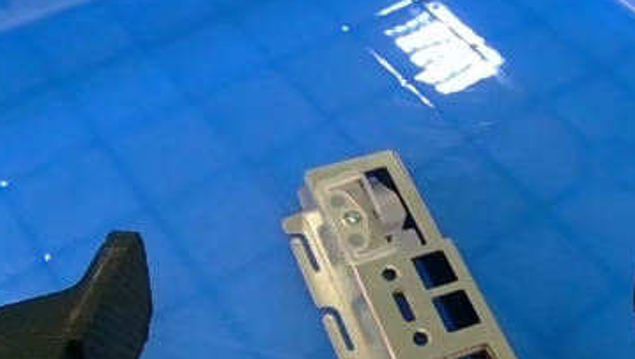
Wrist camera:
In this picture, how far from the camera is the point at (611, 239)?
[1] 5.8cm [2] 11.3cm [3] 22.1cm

3

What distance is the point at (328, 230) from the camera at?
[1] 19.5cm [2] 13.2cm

1

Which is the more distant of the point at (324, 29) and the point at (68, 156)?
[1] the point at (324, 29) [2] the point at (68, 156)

1

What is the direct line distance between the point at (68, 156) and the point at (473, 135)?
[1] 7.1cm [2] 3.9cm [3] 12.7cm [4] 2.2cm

3

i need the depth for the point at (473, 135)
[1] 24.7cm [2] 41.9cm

1

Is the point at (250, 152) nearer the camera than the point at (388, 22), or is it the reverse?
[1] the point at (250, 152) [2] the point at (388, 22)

1

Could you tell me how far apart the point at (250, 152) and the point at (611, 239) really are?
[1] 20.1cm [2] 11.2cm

2

